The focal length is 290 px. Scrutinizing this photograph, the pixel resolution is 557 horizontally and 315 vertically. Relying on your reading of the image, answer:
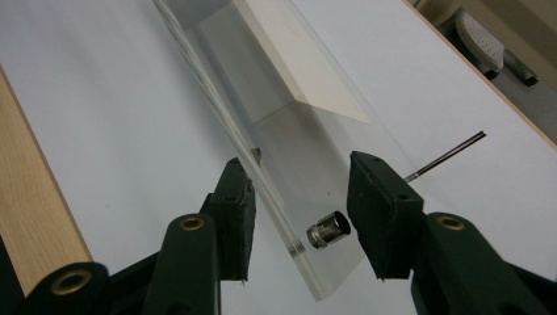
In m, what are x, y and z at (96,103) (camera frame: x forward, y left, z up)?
(0.218, 0.139, 0.042)

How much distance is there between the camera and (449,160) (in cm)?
30.3

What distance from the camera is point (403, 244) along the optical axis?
7.5 cm

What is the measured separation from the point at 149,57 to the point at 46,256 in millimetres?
171

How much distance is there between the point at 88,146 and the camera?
0.660 feet

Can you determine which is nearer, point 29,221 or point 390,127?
point 29,221

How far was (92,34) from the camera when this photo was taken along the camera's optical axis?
0.244 metres

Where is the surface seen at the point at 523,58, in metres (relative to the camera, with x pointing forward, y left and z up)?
(1.139, -0.990, 0.402)

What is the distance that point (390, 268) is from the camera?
0.078m

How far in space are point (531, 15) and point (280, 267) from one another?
1429 millimetres

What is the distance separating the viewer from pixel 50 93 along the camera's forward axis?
0.210 meters

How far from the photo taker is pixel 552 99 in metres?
1.691

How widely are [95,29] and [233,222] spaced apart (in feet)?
0.856

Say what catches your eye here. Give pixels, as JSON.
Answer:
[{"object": "stand", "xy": [289, 131]}]

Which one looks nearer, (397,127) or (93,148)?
(93,148)

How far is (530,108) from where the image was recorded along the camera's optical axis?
1.577m

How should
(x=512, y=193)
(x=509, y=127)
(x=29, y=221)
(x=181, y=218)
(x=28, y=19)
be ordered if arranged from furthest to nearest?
(x=509, y=127) > (x=512, y=193) > (x=28, y=19) > (x=29, y=221) > (x=181, y=218)

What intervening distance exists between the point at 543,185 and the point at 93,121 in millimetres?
467
